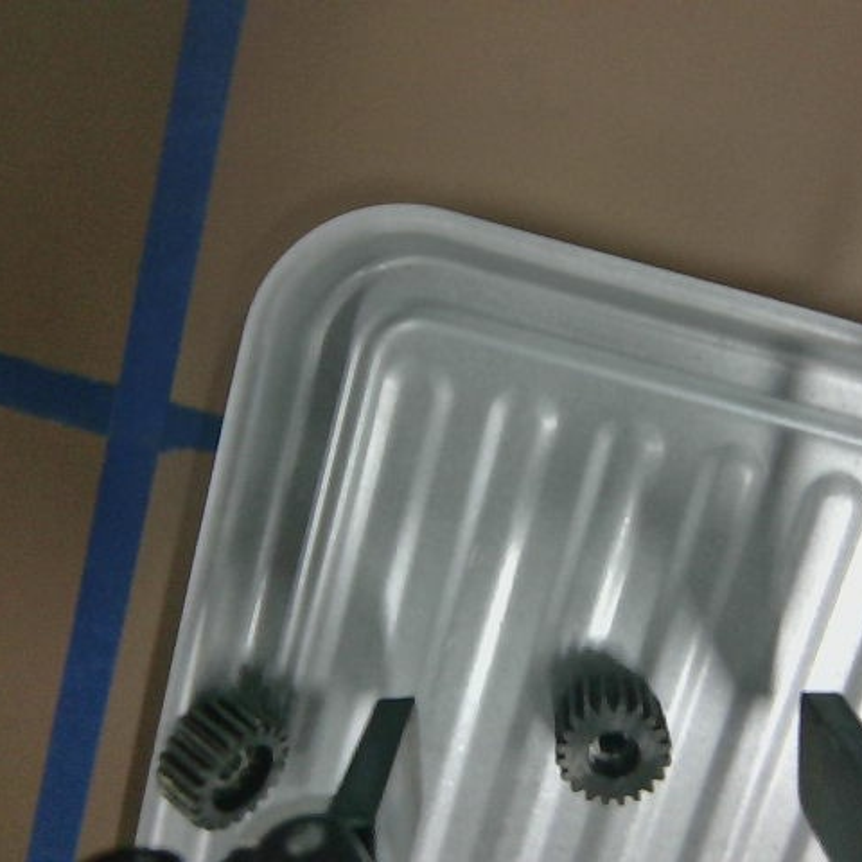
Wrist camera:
gripper right or left of the ribbed metal tray at column 514, row 449? Answer: Right.
Which way must the gear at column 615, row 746 move to be centred horizontally in the photo, right or left? Answer: Left.
Which vertical direction in the image takes the gripper away from the ribbed metal tray at column 514, row 449, down or up? Answer: Down.
